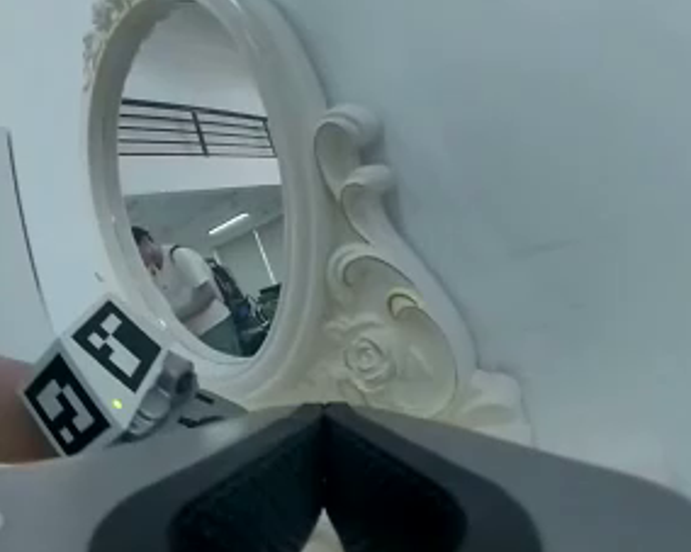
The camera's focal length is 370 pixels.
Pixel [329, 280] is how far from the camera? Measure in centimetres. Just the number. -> 36.6
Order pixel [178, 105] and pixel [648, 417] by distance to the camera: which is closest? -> pixel [648, 417]
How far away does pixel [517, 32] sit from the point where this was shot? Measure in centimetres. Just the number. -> 25.1
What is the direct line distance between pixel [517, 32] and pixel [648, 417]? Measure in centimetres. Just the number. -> 36.3
